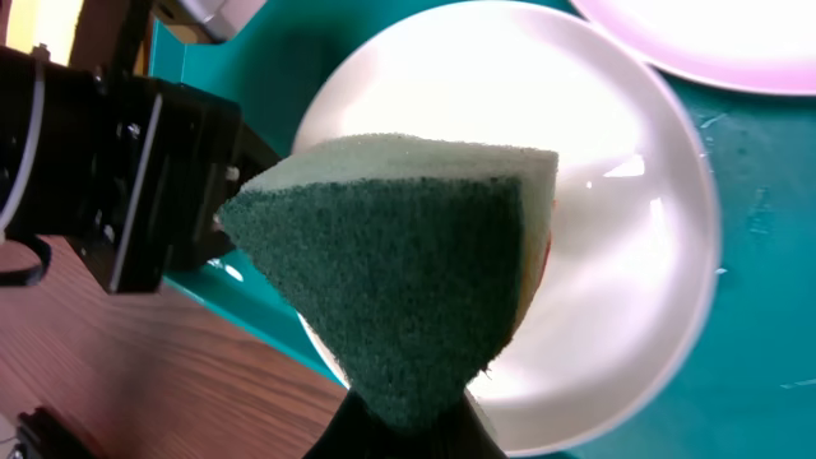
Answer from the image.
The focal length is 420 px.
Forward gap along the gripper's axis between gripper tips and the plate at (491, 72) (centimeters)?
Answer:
11.9 centimeters
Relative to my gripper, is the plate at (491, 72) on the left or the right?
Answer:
Right
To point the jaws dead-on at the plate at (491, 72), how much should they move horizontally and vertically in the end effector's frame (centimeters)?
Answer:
Right by 3.7 centimeters, up by 5.8 centimeters
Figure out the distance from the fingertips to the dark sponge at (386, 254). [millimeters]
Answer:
46 millimeters
